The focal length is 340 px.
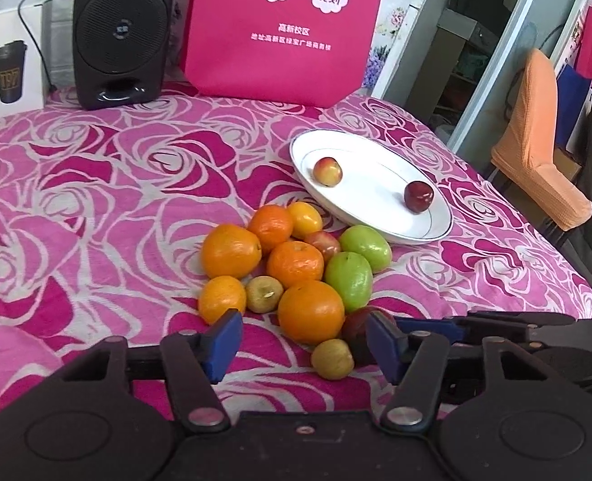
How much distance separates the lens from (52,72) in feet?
1.18

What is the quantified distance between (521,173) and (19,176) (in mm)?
1240

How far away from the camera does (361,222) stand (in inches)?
11.32

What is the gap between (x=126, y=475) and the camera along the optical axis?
40 mm

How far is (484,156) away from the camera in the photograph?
1189 mm

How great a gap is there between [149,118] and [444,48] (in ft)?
6.93

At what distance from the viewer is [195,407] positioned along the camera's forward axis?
0.06 m

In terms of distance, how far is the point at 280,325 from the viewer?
22.1cm

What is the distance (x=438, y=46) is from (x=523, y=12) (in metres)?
1.25

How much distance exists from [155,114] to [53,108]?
0.15 meters

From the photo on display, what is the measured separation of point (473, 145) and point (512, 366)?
1242mm

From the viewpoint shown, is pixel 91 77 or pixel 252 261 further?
pixel 91 77

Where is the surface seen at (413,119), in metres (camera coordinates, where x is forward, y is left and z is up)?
(0.645, -0.245, 0.254)

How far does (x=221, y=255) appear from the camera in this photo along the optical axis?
0.711 feet

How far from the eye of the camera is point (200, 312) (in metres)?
0.20

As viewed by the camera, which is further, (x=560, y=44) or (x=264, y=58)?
(x=560, y=44)

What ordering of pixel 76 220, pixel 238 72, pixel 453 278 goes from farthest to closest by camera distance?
pixel 238 72 > pixel 453 278 > pixel 76 220

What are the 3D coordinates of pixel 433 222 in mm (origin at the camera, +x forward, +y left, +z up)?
(367, -159, 21)

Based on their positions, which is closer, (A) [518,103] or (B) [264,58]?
(B) [264,58]

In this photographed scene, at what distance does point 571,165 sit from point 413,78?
129.3cm

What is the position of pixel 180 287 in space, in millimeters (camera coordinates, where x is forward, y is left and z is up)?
(217, 78, -32)

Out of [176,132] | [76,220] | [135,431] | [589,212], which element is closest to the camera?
[135,431]

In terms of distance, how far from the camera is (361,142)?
16.96 inches
